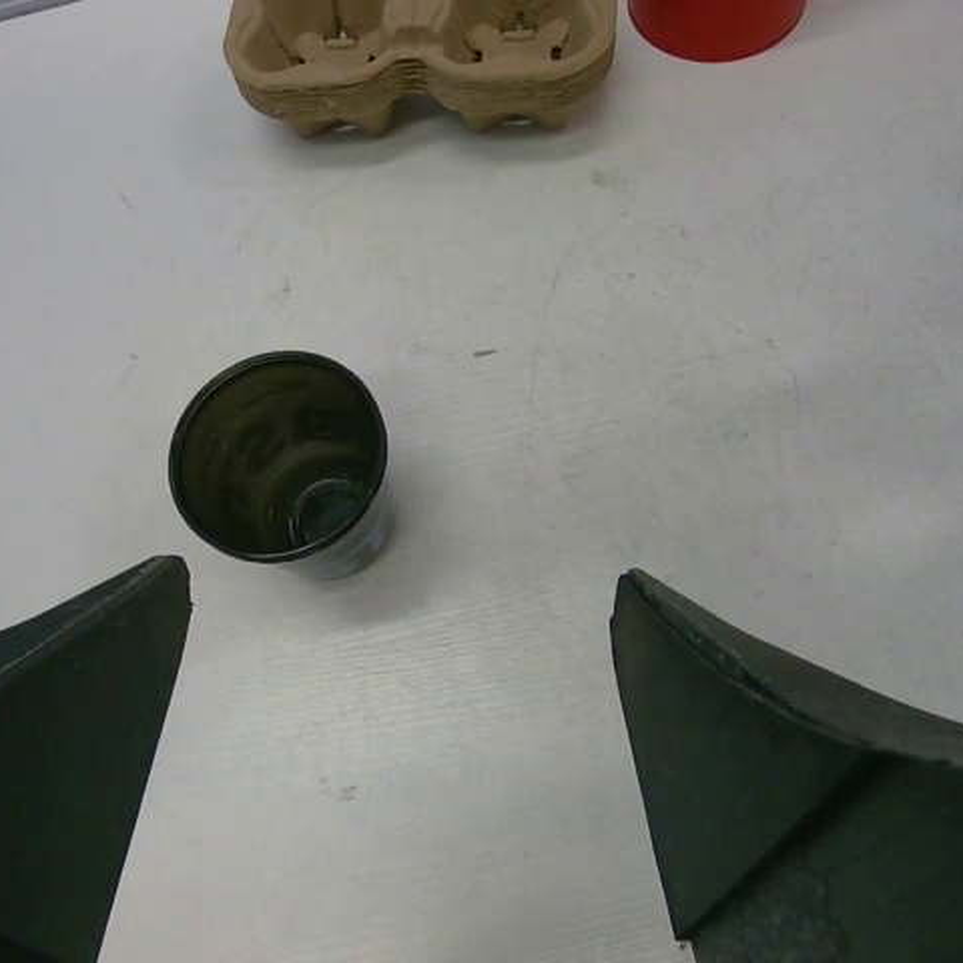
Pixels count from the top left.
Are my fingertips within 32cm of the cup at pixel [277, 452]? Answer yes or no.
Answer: Yes.
